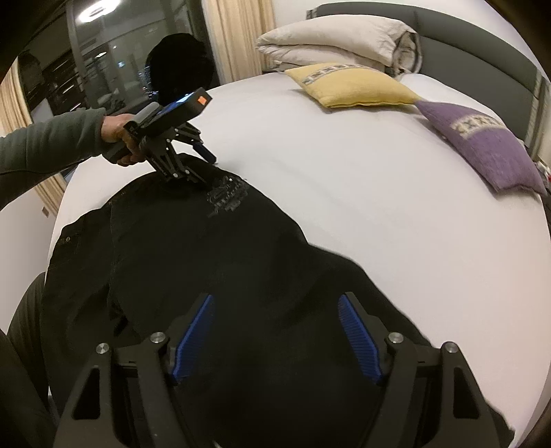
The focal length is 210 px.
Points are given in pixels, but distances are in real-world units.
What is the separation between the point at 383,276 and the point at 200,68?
1.857 m

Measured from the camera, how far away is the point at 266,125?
1.601 ft

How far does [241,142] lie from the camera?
436 millimetres

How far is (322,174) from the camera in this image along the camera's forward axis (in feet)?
1.098

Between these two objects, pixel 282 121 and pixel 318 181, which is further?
pixel 282 121

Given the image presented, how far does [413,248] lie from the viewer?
0.753 ft

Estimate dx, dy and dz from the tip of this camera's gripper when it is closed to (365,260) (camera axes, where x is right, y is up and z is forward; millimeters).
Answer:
(104, 13, 99)

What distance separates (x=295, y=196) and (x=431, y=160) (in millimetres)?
331

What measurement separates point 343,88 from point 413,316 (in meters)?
0.641

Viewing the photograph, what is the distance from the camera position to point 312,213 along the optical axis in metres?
0.283

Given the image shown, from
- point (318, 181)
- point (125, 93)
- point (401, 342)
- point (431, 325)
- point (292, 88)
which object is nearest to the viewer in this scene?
point (401, 342)

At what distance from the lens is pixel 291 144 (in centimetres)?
40.7

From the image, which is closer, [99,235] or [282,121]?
[99,235]

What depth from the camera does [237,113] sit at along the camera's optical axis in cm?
58.1

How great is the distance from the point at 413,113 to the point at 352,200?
57.5cm

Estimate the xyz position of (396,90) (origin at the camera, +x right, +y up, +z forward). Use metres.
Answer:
(0.403, 0.493, 0.483)

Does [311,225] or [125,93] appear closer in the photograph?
[311,225]

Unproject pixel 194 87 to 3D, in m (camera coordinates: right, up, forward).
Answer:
(-0.647, 1.229, 1.306)

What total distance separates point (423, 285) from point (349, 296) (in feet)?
0.535

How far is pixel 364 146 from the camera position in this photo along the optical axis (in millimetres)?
387

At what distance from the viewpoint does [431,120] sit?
41.8 centimetres

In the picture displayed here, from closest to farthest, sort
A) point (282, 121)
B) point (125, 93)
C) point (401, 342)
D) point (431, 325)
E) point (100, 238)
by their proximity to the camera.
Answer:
point (401, 342)
point (431, 325)
point (100, 238)
point (282, 121)
point (125, 93)

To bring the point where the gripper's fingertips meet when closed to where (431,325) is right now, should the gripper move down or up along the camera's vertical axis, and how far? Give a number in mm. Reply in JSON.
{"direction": "down", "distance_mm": 55}

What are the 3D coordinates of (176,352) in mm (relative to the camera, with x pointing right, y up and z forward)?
(-36, -42, 65)

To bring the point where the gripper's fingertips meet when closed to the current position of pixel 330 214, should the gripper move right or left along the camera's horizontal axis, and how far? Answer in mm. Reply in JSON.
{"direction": "right", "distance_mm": 75}

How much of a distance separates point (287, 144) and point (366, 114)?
0.307 metres

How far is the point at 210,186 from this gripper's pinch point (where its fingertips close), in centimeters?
19.3
